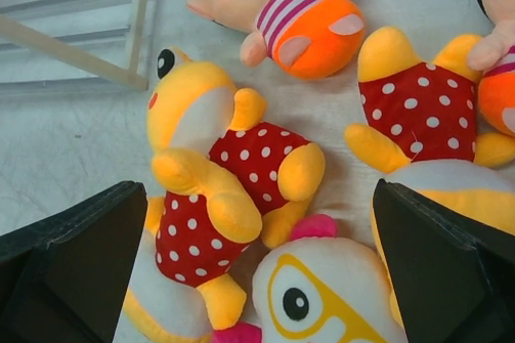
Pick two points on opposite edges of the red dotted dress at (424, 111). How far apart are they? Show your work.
Real size: about 7.6 cm
Edges: (365, 113), (474, 111)
Apparent size = sqrt((474 - 365)^2 + (113 - 111)^2) = 109 px
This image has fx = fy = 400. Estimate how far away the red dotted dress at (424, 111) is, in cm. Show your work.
Depth = focal length * real size / apparent size = 400 * 7.6 / 109 = 27.9 cm
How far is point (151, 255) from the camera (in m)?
0.33
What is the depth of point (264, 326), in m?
0.29
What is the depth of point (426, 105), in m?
0.28
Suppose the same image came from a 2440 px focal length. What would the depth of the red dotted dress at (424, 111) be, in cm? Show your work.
Depth = focal length * real size / apparent size = 2440 * 7.6 / 109 = 170.1 cm
